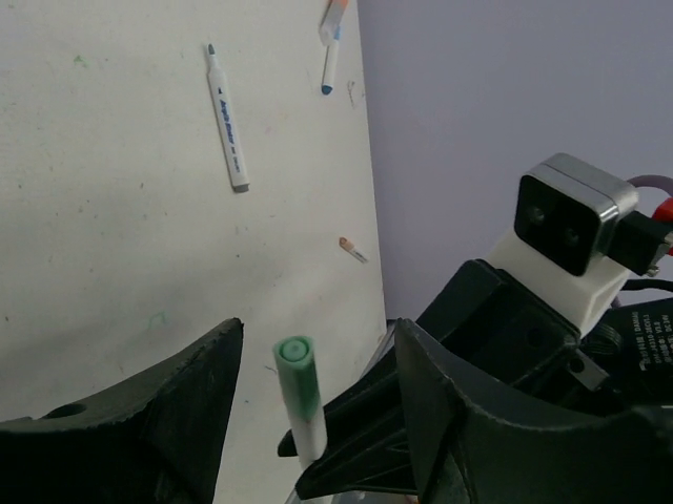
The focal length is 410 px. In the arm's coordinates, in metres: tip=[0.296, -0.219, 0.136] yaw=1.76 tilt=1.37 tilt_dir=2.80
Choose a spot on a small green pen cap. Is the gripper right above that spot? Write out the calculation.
Small green pen cap: pixel (292, 352)
Going straight down, the gripper lands at: (65, 321)
Offset right in the picture ≈ -0.026 m, after correcting for the viewing angle (in raw pixels, the point is right of the landing spot)
Offset up in the picture ≈ -0.008 m
Picture right, in the arm's axes = (cos(yaw), sin(yaw)) = (cos(1.76), sin(1.76)) = (-0.188, 0.982)
Picture up, in the arm's axes = (-sin(yaw), cos(yaw)) = (-0.982, -0.188)
Move = offset right × picture right + offset up × picture up = -0.026 × (-0.188, 0.982) + (-0.008) × (-0.982, -0.188) = (0.013, -0.024) m
New position = tip + move = (0.296, -0.219) + (0.013, -0.024) = (0.309, -0.243) m
Length of the move = √(0.013² + (-0.024)²) = 0.027 m
Lined up (within 0.02 m)? 0.027 ≥ 0.02, so no
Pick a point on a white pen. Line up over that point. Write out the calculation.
White pen: pixel (216, 76)
Going straight down, the gripper lands at: (65, 321)
Offset right in the picture ≈ 0.090 m
Offset up in the picture ≈ 0.183 m
Picture right, in the arm's axes = (cos(yaw), sin(yaw)) = (cos(1.76), sin(1.76)) = (-0.188, 0.982)
Picture up, in the arm's axes = (-sin(yaw), cos(yaw)) = (-0.982, -0.188)
Move = offset right × picture right + offset up × picture up = 0.090 × (-0.188, 0.982) + 0.183 × (-0.982, -0.188) = (-0.197, 0.054) m
New position = tip + move = (0.296, -0.219) + (-0.197, 0.054) = (0.099, -0.165) m
Length of the move = √((-0.197)² + 0.054²) = 0.204 m
Lined up before the move (within 0.02 m)? 0.204 ≥ 0.02, so no
